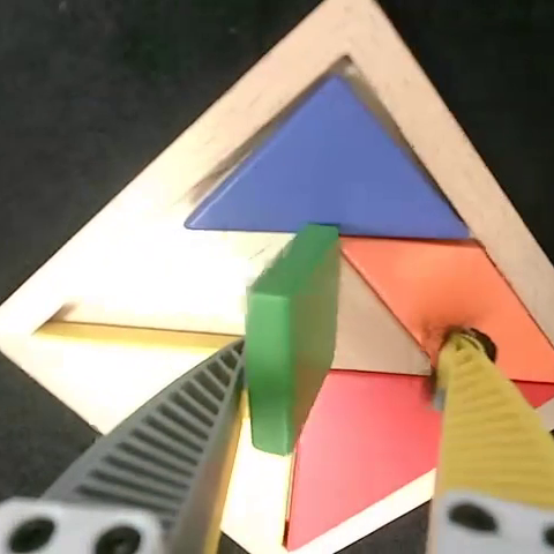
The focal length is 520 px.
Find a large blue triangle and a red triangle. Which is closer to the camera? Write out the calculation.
Large blue triangle: pixel (330, 173), depth ~ 11.7 cm
Red triangle: pixel (359, 450), depth ~ 14.6 cm
Compare the depths: 11.7 < 14.6
Closer: large blue triangle
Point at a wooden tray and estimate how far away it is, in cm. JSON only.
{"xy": [484, 225], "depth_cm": 12.0}
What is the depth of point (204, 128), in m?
0.112
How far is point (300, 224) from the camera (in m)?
0.122
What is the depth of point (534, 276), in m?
0.125
